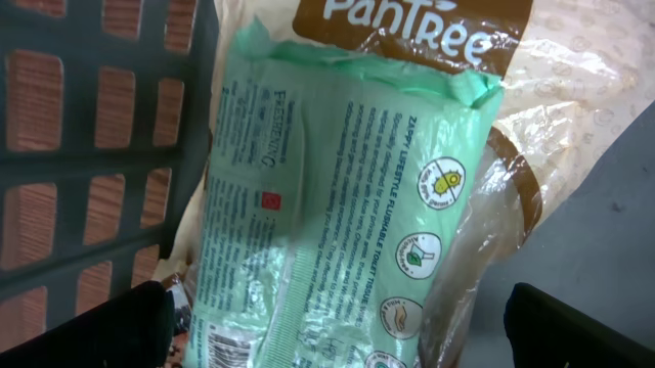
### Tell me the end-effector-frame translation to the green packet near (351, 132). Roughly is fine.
1cm right; 5cm up; 1cm forward

